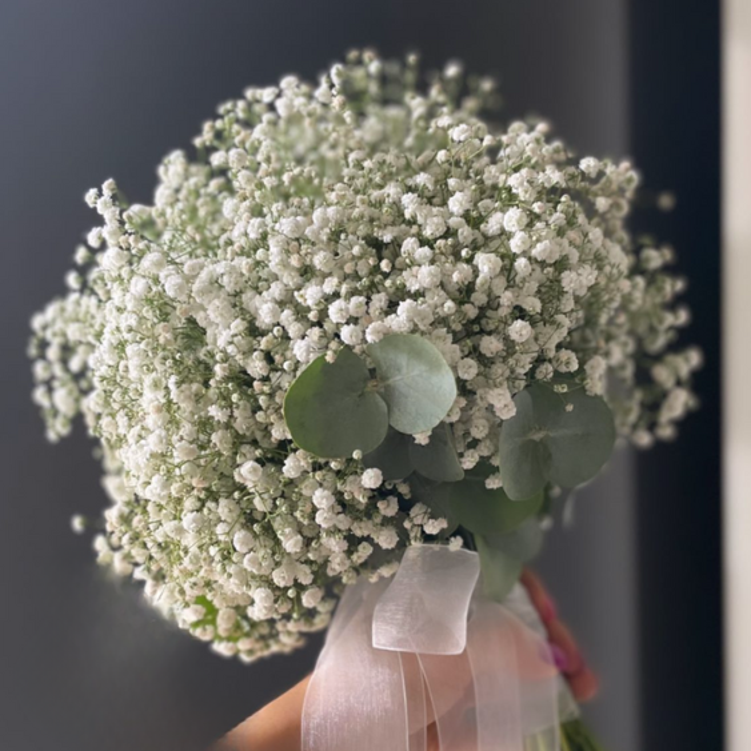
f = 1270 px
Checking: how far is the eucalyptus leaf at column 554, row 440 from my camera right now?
approximately 0.48 meters
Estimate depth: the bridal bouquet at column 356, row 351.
approximately 0.45 meters
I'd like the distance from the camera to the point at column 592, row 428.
approximately 0.48 meters
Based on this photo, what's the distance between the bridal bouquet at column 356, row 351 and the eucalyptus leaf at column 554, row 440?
approximately 0.08 meters
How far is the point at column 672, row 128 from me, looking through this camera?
approximately 0.71 meters
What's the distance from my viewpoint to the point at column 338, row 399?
approximately 0.45 meters
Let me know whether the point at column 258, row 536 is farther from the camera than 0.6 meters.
no
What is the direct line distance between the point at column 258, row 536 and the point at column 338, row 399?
approximately 0.06 meters
